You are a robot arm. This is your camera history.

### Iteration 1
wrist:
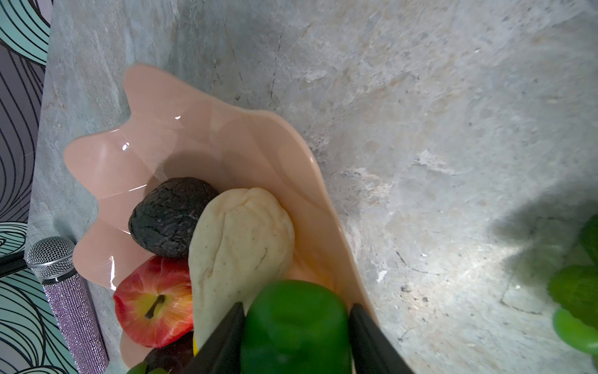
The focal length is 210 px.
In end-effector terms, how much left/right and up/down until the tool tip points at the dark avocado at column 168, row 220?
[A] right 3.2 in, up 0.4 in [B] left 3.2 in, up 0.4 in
[B]

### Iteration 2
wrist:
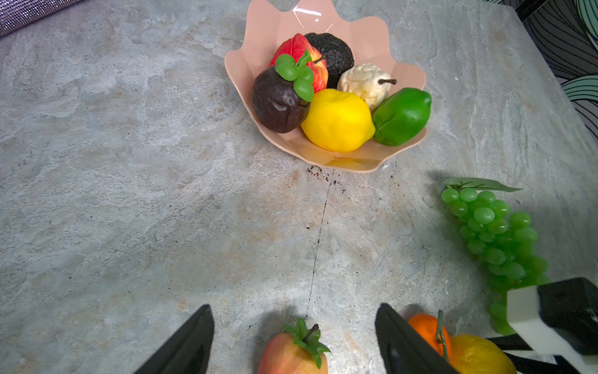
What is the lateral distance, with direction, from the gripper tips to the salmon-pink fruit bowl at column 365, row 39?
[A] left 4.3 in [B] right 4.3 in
[B]
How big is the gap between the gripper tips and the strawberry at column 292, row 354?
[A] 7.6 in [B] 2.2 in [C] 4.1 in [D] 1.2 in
[C]
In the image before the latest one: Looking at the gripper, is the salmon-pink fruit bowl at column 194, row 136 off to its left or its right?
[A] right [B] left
[B]
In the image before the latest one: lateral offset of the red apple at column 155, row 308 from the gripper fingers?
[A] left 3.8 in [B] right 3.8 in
[A]
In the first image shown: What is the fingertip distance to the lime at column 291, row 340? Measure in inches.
0.8 in
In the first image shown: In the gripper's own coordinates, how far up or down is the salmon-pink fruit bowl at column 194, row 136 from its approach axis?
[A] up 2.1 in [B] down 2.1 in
[A]
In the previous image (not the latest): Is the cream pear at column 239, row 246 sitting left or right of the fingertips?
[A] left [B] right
[A]
